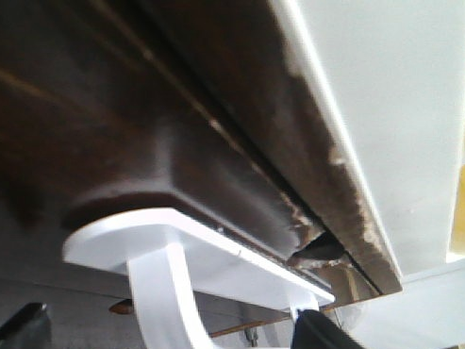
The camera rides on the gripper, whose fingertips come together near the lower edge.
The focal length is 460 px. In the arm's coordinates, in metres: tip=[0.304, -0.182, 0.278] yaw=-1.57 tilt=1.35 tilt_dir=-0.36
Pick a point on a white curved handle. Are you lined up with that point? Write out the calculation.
White curved handle: pixel (171, 322)
Going straight down, the gripper lands at: (174, 339)
Error right in the image ≈ -0.009 m
Error up in the image ≈ -0.001 m
Image right, in the arm's axes = (cos(yaw), sin(yaw)) = (cos(-1.57), sin(-1.57)) = (0.001, -1.000)
Image up, in the arm's axes = (-sin(yaw), cos(yaw)) = (1.000, 0.001)
Move = error right × image right + error up × image up = -0.009 × (0.001, -1.000) + (-0.001) × (1.000, 0.001) = (-0.001, 0.009) m
Goal = tip + move = (0.304, -0.182) + (-0.001, 0.009) = (0.303, -0.173) m
Length of the move = √((-0.001)² + 0.009²) = 0.009 m
Lined up (within 0.02 m)? 0.009 < 0.02, so yes
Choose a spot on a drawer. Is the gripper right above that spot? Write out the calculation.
Drawer: pixel (63, 141)
Going straight down, the gripper lands at: (174, 339)
Error right in the image ≈ -0.062 m
Error up in the image ≈ -0.001 m
Image right, in the arm's axes = (cos(yaw), sin(yaw)) = (cos(-1.57), sin(-1.57)) = (0.001, -1.000)
Image up, in the arm's axes = (-sin(yaw), cos(yaw)) = (1.000, 0.001)
Move = error right × image right + error up × image up = -0.062 × (0.001, -1.000) + (-0.001) × (1.000, 0.001) = (-0.001, 0.062) m
Goal = tip + move = (0.304, -0.182) + (-0.001, 0.062) = (0.303, -0.120) m
Length of the move = √((-0.001)² + 0.062²) = 0.062 m
Lined up (within 0.02 m)? 0.062 ≥ 0.02, so no
